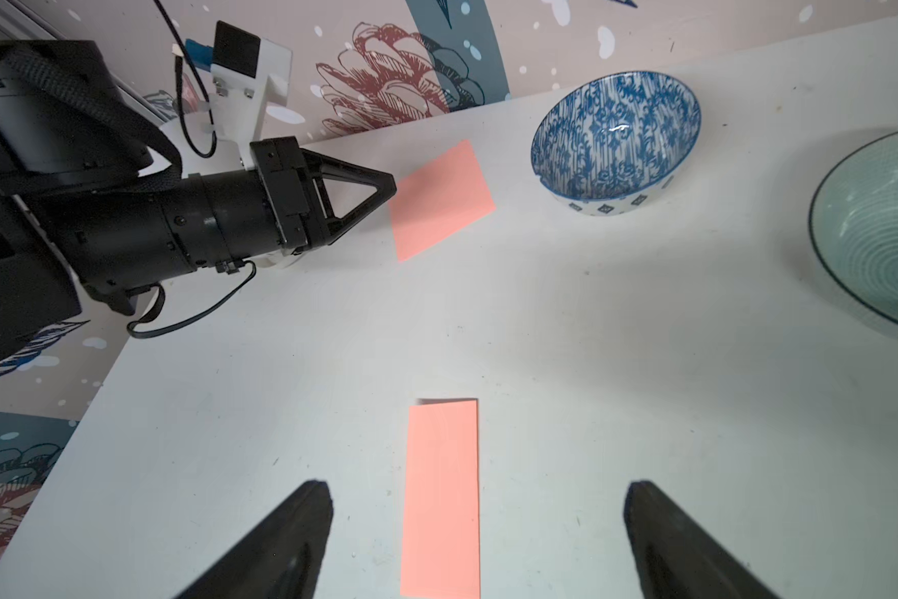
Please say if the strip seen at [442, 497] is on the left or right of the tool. The answer is left.
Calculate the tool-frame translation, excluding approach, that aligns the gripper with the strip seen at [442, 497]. Move the gripper 2.6 cm to the left and 14.7 cm down.
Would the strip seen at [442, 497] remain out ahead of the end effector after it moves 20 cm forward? no
